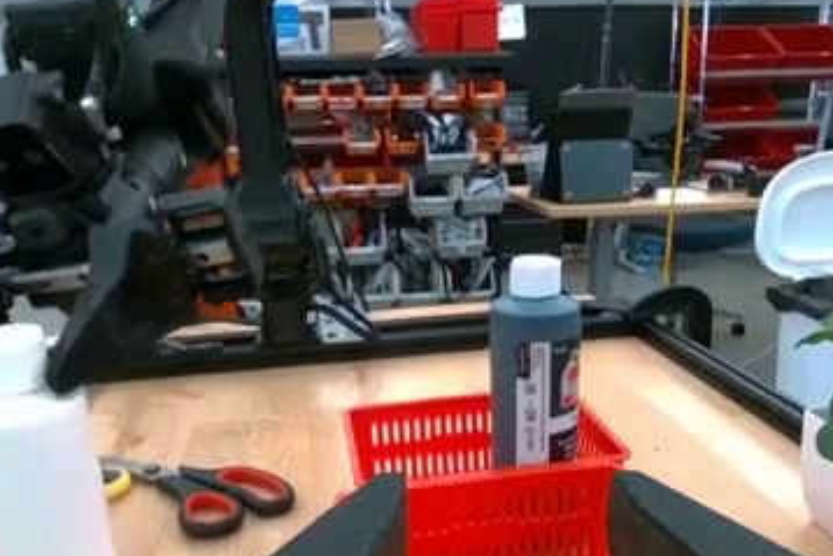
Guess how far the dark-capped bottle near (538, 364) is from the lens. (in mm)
381

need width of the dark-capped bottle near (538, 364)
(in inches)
1.8

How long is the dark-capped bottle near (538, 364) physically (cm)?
11.4

